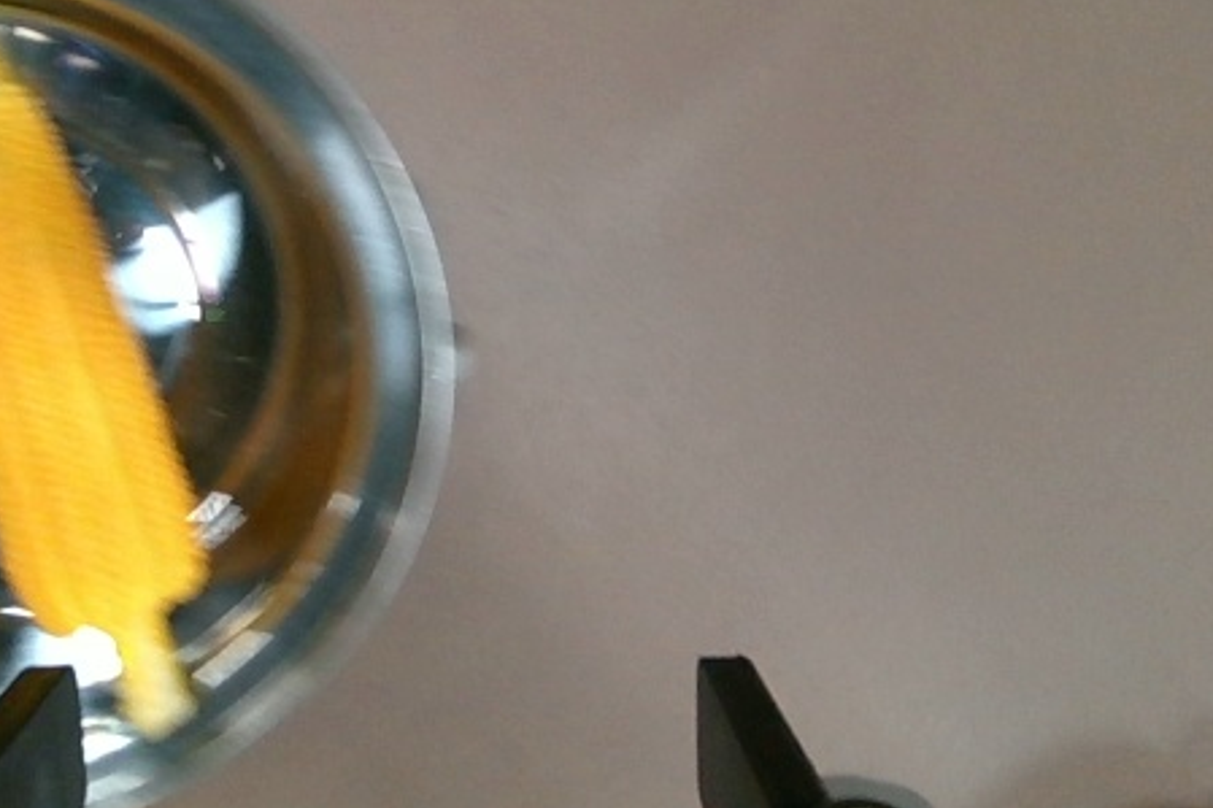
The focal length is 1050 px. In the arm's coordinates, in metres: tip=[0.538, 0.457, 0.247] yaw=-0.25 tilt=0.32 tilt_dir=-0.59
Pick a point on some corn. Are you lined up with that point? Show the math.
Corn: pixel (44, 371)
Going straight down, the gripper lands at: (244, 353)
Offset right in the picture: about -0.057 m
Offset up in the picture: about 0.021 m
Picture right, in the arm's axes = (cos(yaw), sin(yaw)) = (cos(-0.25), sin(-0.25)) = (0.969, -0.247)
Picture up, in the arm's axes = (-sin(yaw), cos(yaw)) = (0.247, 0.969)
Move = offset right * picture right + offset up * picture up = -0.057 * (0.969, -0.247) + 0.021 * (0.247, 0.969) = (-0.050, 0.034) m
Goal = tip + move = (0.538, 0.457) + (-0.050, 0.034) = (0.488, 0.491) m
Length of the move = sqrt((-0.050)^2 + 0.034^2) = 0.060 m
Lined up (within 0.02 m)? 0.060 >= 0.02, so no
